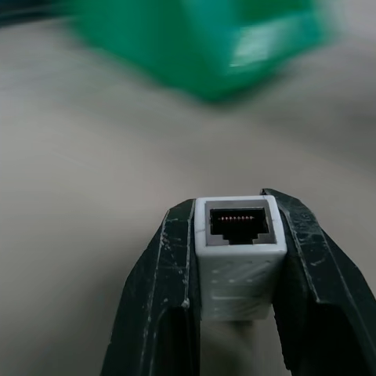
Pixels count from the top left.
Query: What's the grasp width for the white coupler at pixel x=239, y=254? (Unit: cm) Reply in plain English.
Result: The white coupler at pixel x=239, y=254 is approximately 1.9 centimetres in width.
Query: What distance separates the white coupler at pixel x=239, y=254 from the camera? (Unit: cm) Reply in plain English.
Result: Along the camera's viewing axis, the white coupler at pixel x=239, y=254 is 6.7 centimetres out.
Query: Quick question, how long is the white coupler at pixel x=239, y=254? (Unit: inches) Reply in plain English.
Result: At full length, the white coupler at pixel x=239, y=254 measures close to 1.3 inches.
